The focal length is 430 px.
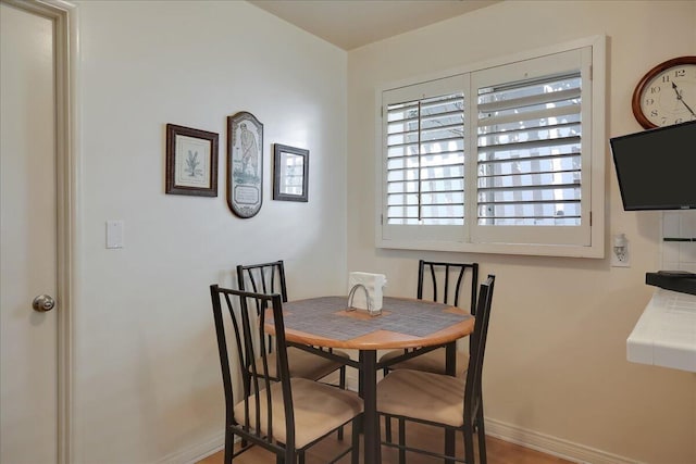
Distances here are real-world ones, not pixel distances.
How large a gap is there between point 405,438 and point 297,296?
1.10 m

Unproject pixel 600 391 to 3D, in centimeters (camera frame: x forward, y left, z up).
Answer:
(220, -131, -83)

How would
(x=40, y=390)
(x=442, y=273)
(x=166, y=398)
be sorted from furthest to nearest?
(x=442, y=273) → (x=166, y=398) → (x=40, y=390)

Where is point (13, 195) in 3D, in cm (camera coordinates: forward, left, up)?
(169, 133, 15)

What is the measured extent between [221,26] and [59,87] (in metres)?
0.93

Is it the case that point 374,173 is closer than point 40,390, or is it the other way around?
point 40,390

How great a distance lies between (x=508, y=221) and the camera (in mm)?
2447

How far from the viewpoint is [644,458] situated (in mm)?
2092

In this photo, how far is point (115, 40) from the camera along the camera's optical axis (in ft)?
6.24

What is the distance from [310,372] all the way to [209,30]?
74.2 inches

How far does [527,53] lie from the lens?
7.79 feet

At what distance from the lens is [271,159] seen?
2.65 meters

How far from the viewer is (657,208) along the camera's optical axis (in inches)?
71.6

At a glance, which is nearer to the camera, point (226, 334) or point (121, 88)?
point (121, 88)

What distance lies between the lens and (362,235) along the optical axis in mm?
3172

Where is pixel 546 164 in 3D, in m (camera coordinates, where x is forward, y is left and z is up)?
(2.31, -1.08, 0.37)

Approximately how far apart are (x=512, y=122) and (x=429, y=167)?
1.90 ft

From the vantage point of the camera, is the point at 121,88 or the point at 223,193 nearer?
the point at 121,88

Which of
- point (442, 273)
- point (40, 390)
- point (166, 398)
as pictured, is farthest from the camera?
point (442, 273)

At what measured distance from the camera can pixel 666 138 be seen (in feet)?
5.55

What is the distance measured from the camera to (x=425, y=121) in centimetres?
278

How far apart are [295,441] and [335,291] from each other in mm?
1694

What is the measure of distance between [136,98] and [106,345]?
113 cm
